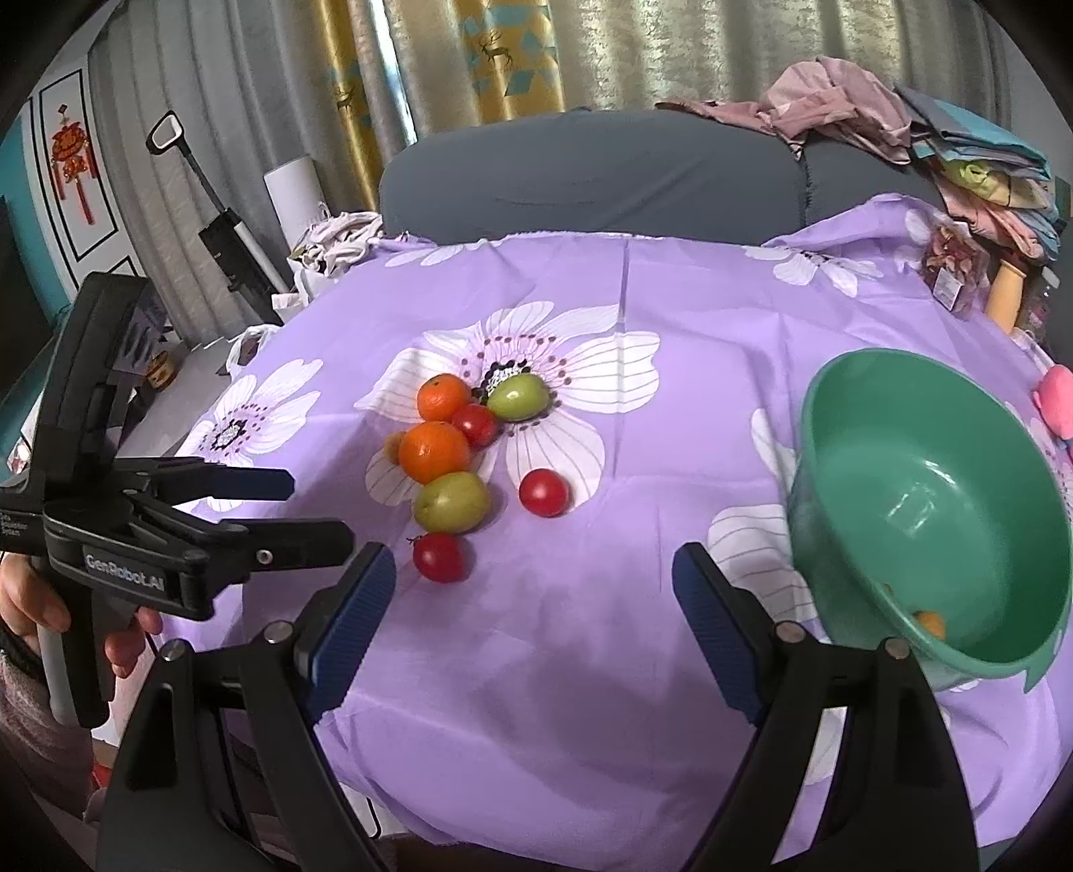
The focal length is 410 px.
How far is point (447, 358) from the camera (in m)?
0.349
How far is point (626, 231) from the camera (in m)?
0.592
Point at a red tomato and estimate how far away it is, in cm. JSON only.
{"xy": [542, 492], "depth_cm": 23.6}
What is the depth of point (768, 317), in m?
0.332
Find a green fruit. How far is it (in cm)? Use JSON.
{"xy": [453, 504], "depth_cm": 22.8}
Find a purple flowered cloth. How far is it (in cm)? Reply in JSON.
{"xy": [538, 706], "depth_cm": 14.6}
